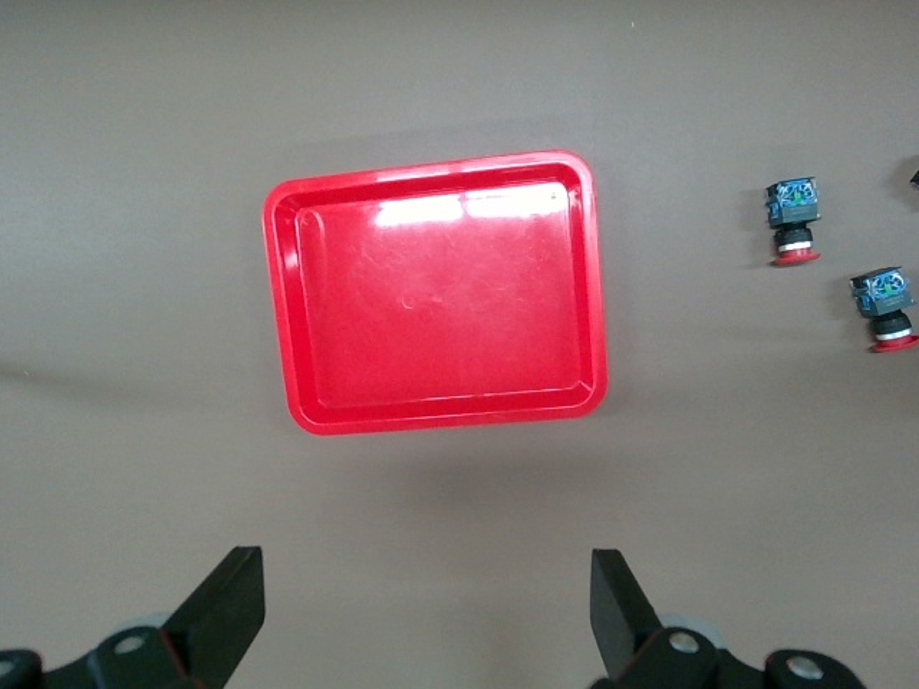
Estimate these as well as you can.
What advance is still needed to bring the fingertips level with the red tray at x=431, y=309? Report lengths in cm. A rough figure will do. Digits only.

43

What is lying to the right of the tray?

Two small objects with blue tops, black middles and red bases are to the right of the tray.

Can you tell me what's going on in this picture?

A shiny red rectangular tray lies empty on a plain grey surface, with two small blue, black and red objects off to the right and black gripper fingers at the bottom edge.

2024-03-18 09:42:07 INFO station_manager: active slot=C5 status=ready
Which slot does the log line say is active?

The active slot is C5.

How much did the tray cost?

The photo doesn't show what the tray cost, so I can't tell.

